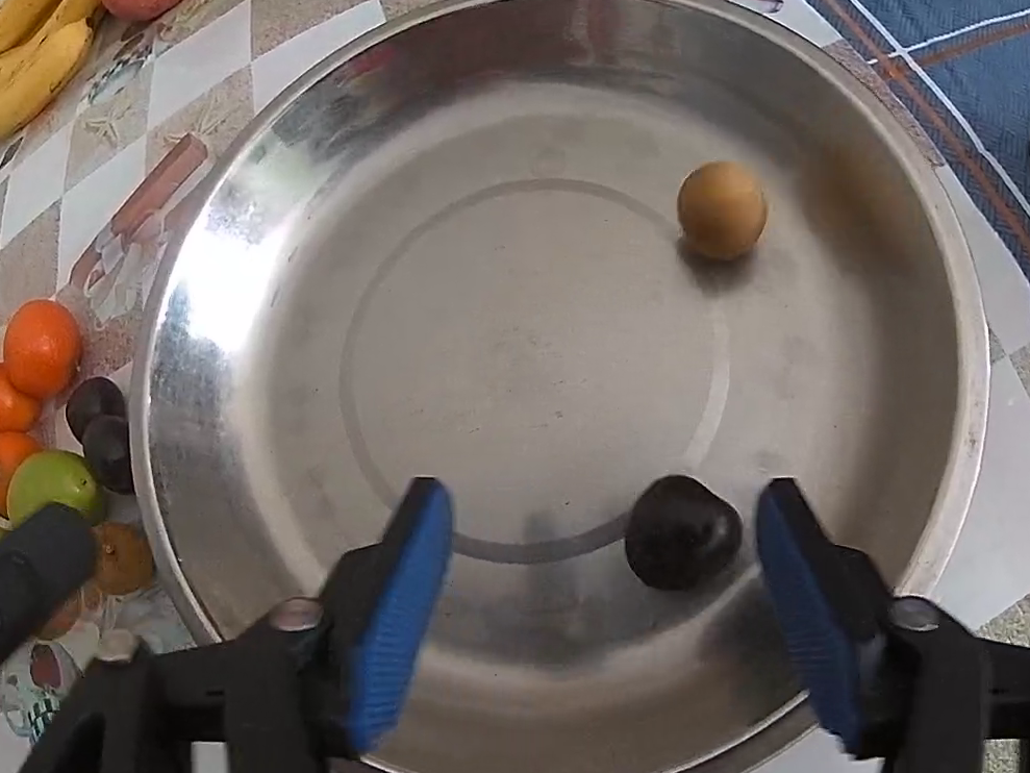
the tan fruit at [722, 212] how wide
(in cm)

2.4

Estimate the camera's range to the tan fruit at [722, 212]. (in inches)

6.4

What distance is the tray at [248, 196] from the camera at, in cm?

18.4

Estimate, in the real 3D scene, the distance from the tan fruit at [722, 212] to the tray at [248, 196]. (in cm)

14.9

